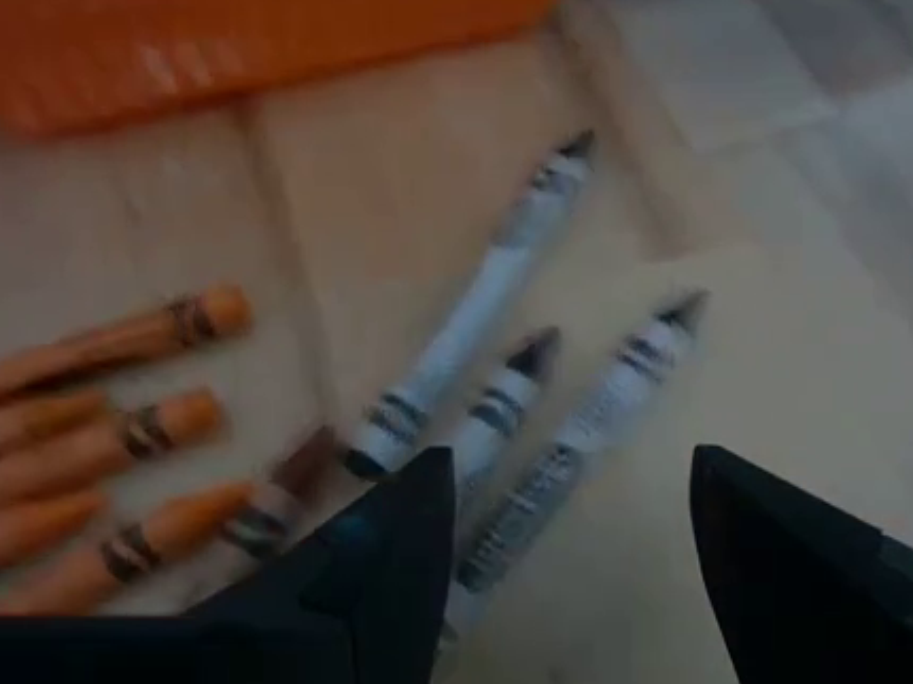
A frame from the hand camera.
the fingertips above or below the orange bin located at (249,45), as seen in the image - Below
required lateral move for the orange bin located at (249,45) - Left
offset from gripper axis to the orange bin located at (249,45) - Left: 0.065 m / up: 0.066 m
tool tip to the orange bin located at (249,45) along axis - 0.061 m
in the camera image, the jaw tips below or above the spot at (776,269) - Below
